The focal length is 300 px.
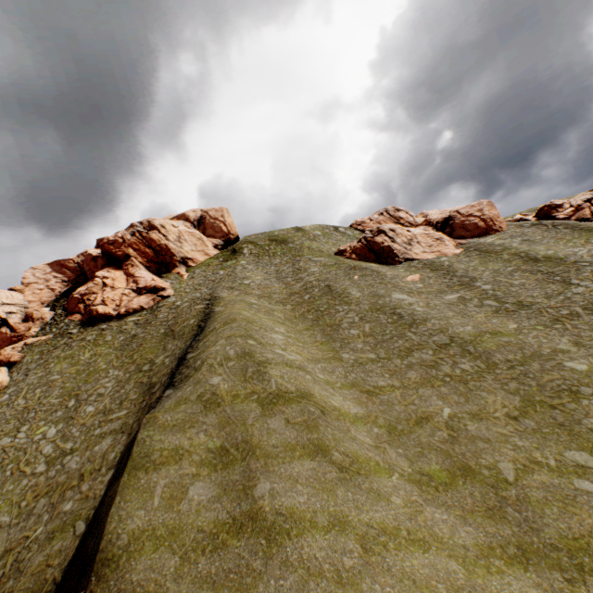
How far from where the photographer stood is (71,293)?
49156 mm

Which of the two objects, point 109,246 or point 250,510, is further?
point 109,246

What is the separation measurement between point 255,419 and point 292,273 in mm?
31288

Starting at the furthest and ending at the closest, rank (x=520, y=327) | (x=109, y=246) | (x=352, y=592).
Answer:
1. (x=109, y=246)
2. (x=520, y=327)
3. (x=352, y=592)

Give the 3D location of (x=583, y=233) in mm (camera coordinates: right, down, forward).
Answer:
(32582, -7106, 33688)

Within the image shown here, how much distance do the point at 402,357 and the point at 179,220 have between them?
53077 mm

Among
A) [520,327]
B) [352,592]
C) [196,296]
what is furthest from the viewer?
[196,296]

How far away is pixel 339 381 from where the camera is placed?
2056cm

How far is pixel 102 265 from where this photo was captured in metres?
49.0

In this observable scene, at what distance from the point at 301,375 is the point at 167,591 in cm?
1152

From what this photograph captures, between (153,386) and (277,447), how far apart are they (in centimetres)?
1627

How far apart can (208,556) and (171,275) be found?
4628cm

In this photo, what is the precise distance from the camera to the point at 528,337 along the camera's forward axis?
2177cm

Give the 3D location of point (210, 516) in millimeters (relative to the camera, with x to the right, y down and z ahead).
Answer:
(-3347, 8593, 11578)

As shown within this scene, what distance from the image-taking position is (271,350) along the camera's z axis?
21906 millimetres

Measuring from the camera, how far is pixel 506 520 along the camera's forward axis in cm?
1182

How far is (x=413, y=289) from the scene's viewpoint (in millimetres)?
33094

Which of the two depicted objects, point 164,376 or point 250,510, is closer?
point 250,510

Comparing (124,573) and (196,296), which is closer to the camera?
(124,573)

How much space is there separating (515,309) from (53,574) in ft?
115

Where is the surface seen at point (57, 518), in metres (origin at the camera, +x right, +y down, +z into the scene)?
(-14.28, 13.28, 17.75)

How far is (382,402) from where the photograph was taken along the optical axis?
18547mm

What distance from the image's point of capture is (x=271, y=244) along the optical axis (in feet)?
188
